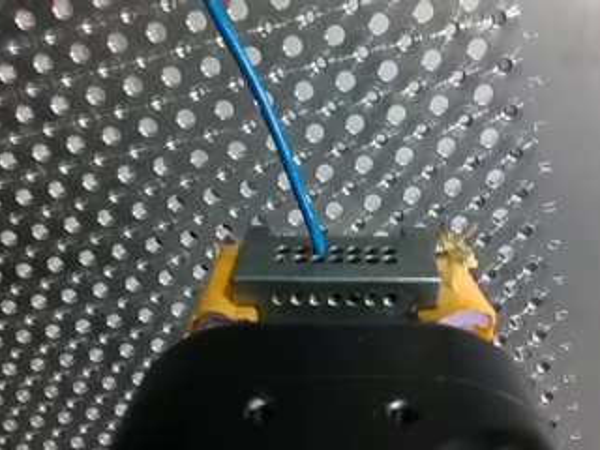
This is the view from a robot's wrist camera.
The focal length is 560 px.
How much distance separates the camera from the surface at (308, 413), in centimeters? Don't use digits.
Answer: seven centimetres
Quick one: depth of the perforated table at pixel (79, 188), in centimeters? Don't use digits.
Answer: thirty-one centimetres
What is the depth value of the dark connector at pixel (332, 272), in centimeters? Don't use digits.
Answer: twelve centimetres
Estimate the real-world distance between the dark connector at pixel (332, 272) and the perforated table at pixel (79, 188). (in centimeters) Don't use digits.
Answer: twenty-two centimetres
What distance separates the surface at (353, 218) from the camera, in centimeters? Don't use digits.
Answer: thirty centimetres
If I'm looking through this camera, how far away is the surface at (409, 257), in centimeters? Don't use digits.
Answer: twelve centimetres
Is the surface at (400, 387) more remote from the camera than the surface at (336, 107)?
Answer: no
